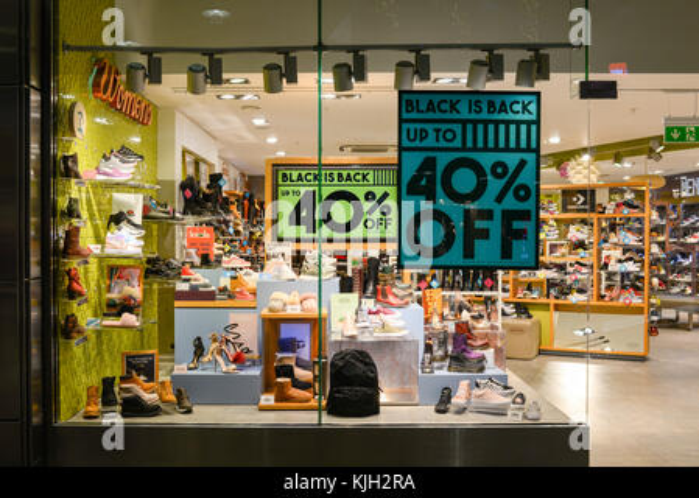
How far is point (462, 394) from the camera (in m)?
3.529
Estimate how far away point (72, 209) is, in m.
3.336
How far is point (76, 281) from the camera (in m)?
3.308
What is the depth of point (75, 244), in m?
3.295
